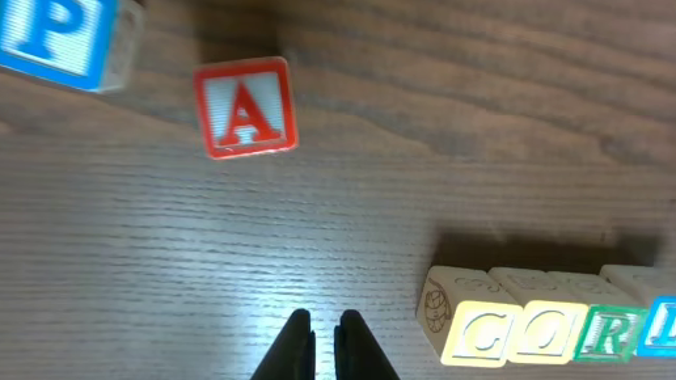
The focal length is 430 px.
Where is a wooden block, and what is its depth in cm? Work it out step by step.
Pixel: (549, 325)
Opposite edges: (538, 271), (538, 363)
Apparent size = 363 − 271 = 92 px
Real size ≈ 4.0 cm
Depth = focal length × real size / apparent size = 430 × 4.0 / 92 = 18.7 cm
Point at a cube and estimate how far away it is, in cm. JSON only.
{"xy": [66, 26], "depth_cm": 12.0}
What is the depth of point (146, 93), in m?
0.157
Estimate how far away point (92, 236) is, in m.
0.168
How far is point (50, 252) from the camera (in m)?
0.167
